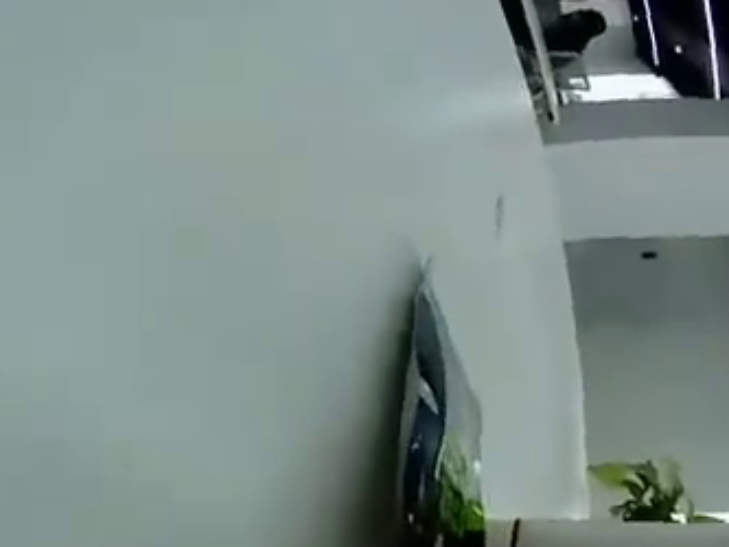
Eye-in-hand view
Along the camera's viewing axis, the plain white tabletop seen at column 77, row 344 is 2.7 inches out.
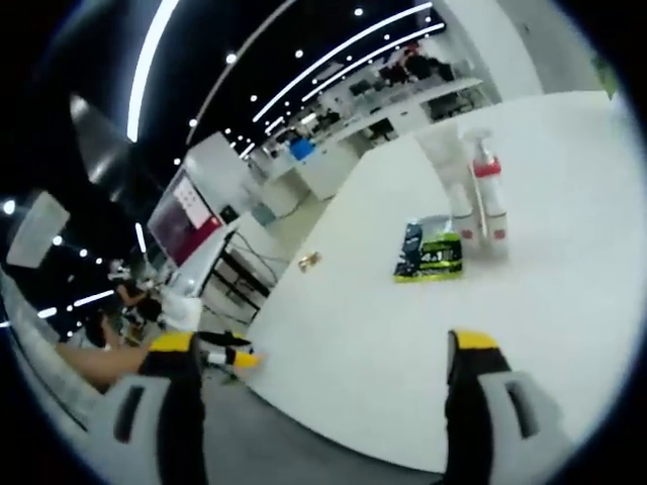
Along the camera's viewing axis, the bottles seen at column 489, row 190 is 7.1 inches out.
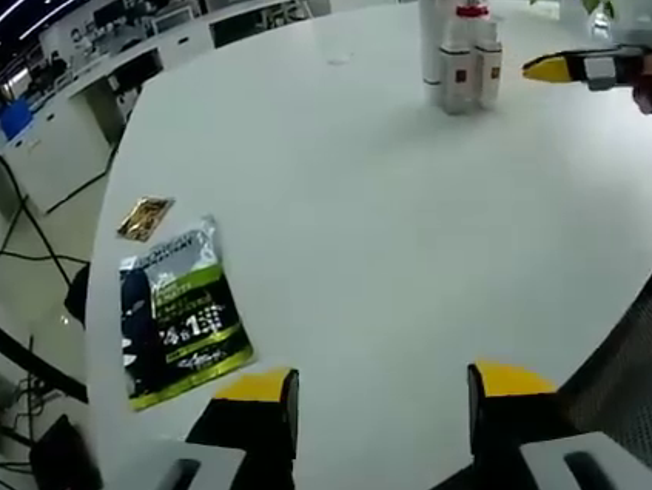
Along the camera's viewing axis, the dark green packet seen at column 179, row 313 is 9.4 inches out.
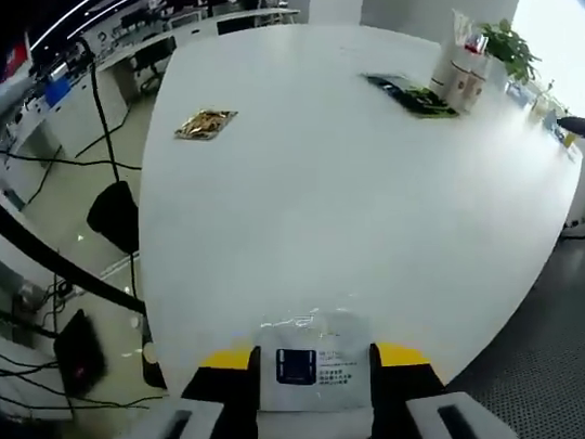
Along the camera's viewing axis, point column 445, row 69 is 10.1 inches out.
